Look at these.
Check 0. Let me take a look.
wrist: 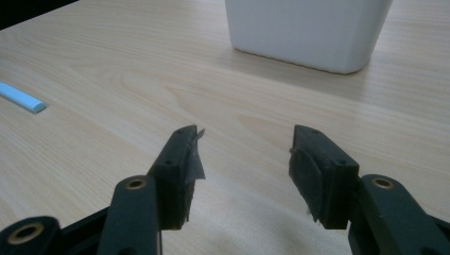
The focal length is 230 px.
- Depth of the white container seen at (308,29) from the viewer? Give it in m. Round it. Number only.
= 0.19
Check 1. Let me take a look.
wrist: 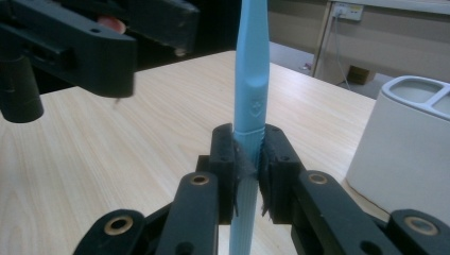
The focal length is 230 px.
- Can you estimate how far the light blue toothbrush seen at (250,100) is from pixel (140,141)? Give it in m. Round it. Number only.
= 0.26
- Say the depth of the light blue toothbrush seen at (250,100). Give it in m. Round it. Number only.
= 0.08
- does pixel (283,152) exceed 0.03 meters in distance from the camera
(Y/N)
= Y.
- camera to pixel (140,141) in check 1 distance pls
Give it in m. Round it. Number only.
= 0.31
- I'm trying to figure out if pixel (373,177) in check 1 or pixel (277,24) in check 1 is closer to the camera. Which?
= pixel (373,177) in check 1
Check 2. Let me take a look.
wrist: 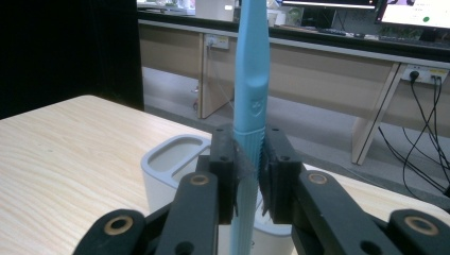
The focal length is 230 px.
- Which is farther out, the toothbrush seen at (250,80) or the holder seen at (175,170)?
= holder
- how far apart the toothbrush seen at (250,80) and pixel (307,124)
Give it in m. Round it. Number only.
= 2.01
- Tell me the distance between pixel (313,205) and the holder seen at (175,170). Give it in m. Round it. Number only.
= 0.16
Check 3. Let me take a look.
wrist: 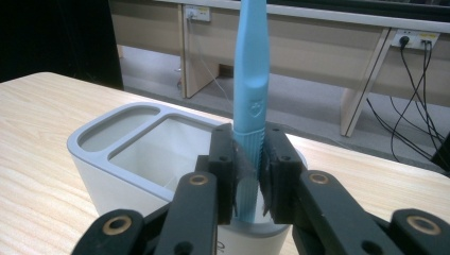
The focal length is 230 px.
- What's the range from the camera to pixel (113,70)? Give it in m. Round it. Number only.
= 1.29
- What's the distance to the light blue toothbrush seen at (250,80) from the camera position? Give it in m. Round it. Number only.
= 0.08
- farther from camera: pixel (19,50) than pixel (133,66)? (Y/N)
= N.
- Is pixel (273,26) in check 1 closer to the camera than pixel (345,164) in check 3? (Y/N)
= N.
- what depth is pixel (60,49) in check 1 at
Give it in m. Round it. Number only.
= 0.08
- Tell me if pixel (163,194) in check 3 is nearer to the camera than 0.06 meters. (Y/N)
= N.
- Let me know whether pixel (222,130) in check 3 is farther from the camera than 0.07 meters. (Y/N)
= Y.
